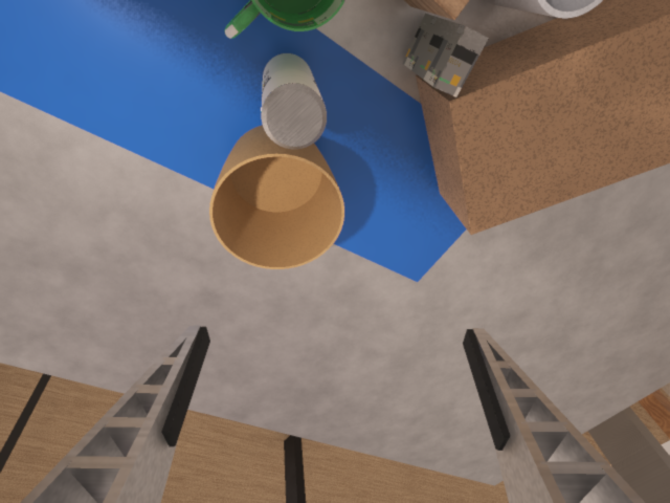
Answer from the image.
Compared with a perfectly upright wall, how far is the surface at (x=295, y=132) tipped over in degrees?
90
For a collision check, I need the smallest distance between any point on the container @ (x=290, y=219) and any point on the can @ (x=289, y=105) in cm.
1.2
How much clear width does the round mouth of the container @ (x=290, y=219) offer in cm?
12.7
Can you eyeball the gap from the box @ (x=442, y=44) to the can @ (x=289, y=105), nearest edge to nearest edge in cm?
10.0
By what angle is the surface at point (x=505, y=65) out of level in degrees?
90
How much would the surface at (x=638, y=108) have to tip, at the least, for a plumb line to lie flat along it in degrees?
90
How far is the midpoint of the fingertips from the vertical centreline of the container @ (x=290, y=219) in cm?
12.2
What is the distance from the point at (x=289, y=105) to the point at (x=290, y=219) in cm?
20.1
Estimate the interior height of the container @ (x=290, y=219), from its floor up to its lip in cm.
10.4
